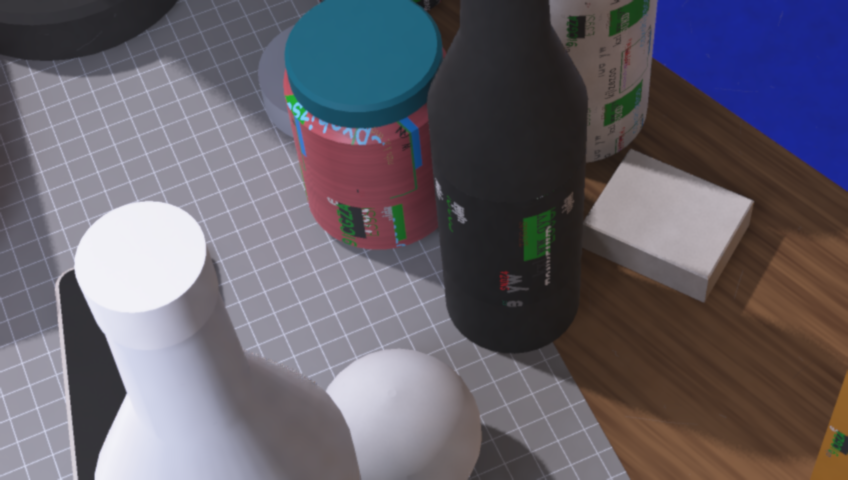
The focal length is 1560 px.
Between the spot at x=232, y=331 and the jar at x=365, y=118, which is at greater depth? jar at x=365, y=118
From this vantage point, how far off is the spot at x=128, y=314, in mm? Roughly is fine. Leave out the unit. 346
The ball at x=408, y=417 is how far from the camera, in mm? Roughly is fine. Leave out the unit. 591
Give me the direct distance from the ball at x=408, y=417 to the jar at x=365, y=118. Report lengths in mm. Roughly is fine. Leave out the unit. 124
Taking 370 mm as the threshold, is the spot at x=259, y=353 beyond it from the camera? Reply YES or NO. YES.
